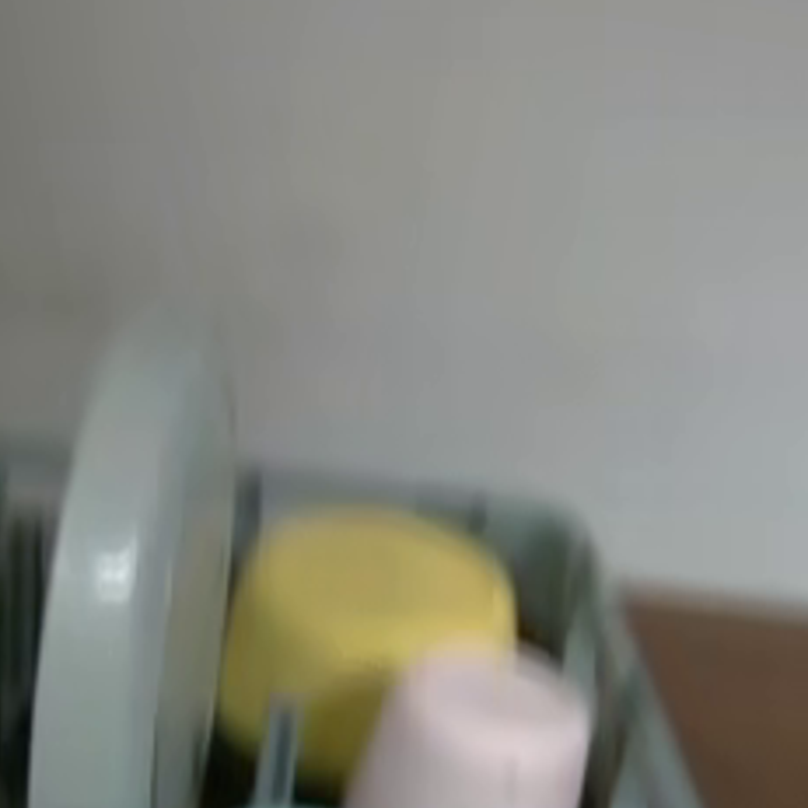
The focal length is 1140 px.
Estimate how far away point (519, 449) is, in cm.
63.3
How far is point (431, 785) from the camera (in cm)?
30.4
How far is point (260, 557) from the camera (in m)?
0.403
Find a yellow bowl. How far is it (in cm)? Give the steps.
Pixel: (369, 585)
Endpoints: (222, 725), (458, 533)
Apparent span = √((458 − 222)² + (725 − 533)²) = 304 px
True span ≈ 11.5 cm
Depth = focal length × true span ÷ apparent span = 1140 × 11.5 ÷ 304 = 43.1 cm
